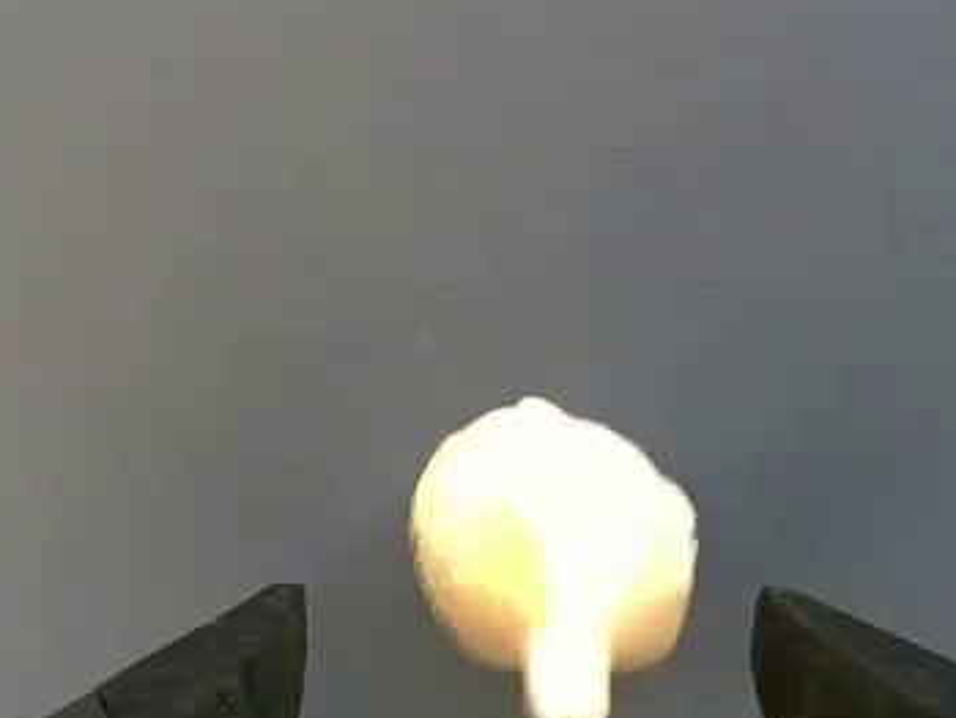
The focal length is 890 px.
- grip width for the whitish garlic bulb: 4 cm
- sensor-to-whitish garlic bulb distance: 10 cm
